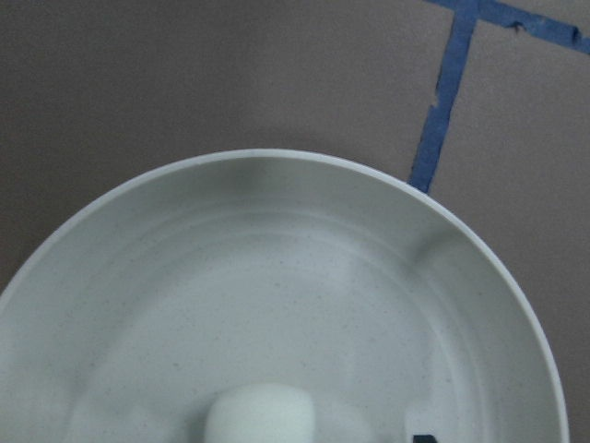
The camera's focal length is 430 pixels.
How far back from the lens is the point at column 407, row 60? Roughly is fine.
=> 7 inches
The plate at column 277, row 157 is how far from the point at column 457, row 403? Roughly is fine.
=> 5 inches
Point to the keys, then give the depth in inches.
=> No keys in this image
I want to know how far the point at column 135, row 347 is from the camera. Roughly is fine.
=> 7 inches
